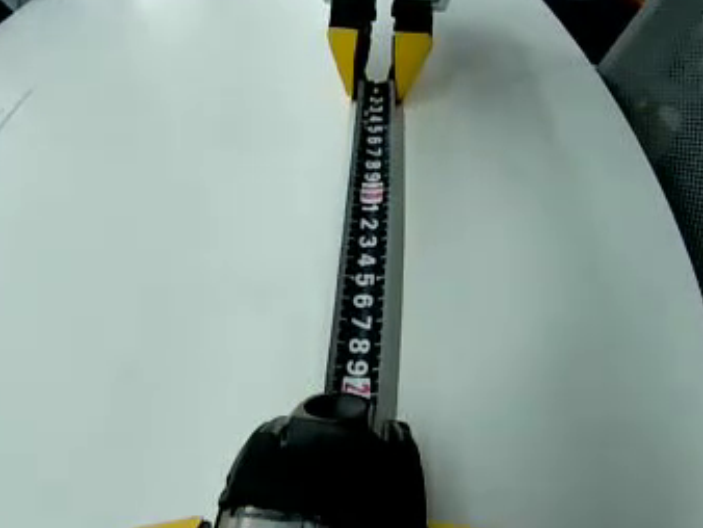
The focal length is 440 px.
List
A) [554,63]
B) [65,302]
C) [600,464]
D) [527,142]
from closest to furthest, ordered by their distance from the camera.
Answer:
[600,464] < [65,302] < [527,142] < [554,63]

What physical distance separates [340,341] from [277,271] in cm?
5.0

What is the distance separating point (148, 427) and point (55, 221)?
0.567ft

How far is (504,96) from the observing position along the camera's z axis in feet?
0.937

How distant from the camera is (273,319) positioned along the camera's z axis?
0.194 metres

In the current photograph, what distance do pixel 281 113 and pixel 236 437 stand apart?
0.693ft

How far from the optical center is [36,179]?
282 millimetres

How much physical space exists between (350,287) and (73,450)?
151 millimetres

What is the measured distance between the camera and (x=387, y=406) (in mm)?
166

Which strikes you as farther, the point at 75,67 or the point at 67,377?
the point at 75,67

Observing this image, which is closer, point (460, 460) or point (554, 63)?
point (460, 460)

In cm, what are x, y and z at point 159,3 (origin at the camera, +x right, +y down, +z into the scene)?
(-25.8, -37.7, 49.8)

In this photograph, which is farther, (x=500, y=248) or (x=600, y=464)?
(x=500, y=248)

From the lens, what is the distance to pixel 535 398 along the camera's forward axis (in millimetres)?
166

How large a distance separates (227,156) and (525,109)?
7.91 inches

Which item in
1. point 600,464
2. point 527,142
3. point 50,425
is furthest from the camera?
point 527,142

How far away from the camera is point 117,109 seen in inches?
12.68

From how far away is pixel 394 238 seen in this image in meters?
0.213

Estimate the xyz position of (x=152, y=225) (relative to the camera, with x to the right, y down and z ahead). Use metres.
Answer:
(-0.113, -0.025, 0.235)

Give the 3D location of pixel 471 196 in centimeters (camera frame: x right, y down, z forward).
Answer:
(6.4, -3.7, 23.0)

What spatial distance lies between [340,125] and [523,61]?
17.5 centimetres

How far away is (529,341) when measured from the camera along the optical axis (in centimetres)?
18.0

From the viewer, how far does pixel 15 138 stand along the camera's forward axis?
1.091 ft
